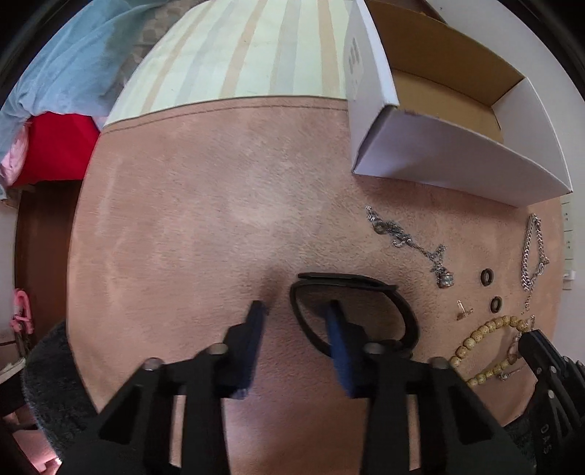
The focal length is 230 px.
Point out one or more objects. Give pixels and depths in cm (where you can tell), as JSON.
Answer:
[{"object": "pink suede mat", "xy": [201, 219], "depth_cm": 13.2}, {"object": "blue blanket", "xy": [73, 66]}, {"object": "striped cloth", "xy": [256, 55]}]

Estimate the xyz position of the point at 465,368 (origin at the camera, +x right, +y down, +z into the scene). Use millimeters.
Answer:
(138, 97, 121)

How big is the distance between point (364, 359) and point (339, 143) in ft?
0.414

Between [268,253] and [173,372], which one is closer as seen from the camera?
[173,372]

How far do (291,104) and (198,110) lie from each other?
7.2 centimetres

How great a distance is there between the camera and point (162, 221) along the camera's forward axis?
13.3 centimetres

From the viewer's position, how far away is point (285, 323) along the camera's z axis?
0.418 ft

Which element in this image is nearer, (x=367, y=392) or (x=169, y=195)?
(x=367, y=392)

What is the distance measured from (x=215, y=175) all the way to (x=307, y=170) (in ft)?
0.194

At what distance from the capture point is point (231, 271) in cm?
13.0

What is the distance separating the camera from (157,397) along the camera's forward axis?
0.051 metres

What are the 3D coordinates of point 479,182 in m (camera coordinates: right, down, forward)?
(0.124, -0.044, 0.107)

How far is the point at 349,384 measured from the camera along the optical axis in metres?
0.067

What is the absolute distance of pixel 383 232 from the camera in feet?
0.425

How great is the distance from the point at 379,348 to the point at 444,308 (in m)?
0.085

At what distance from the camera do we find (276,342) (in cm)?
12.7

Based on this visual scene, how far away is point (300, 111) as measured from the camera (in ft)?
0.447
